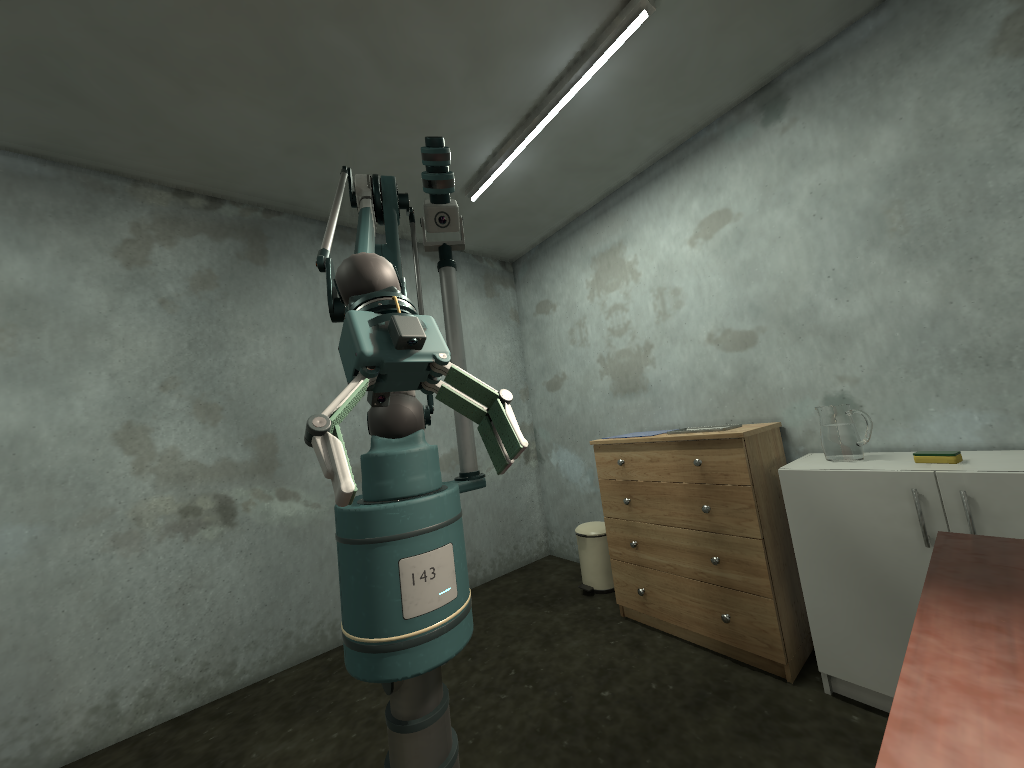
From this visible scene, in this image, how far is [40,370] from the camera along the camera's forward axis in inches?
61.37

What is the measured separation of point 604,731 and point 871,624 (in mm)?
959

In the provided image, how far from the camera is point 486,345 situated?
3003mm

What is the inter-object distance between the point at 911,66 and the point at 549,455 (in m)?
2.700

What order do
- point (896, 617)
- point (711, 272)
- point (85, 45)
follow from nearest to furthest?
1. point (896, 617)
2. point (85, 45)
3. point (711, 272)

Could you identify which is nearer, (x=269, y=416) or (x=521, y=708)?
(x=521, y=708)

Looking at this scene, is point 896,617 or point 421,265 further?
point 421,265

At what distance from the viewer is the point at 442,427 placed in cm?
264.3

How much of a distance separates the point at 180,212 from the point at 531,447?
267.1 centimetres

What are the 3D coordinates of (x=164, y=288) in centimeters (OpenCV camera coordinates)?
(-175.0, -48.1, 184.6)

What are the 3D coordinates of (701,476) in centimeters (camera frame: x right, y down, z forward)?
(83.0, 40.5, 160.7)

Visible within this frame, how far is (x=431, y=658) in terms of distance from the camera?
744 mm

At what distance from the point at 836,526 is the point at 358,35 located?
2427 millimetres

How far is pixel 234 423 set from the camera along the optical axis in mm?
1926

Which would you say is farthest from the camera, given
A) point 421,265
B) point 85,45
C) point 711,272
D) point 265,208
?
point 421,265

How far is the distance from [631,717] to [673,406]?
1.459 meters

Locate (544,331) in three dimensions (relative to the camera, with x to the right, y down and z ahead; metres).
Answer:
(0.267, -0.432, 3.018)

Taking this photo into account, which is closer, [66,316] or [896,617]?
[896,617]

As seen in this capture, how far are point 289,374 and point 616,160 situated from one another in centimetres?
227.7

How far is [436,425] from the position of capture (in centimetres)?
261.7

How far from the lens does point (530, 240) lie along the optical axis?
2964mm

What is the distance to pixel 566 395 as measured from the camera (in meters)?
2.843

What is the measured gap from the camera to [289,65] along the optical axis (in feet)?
4.591
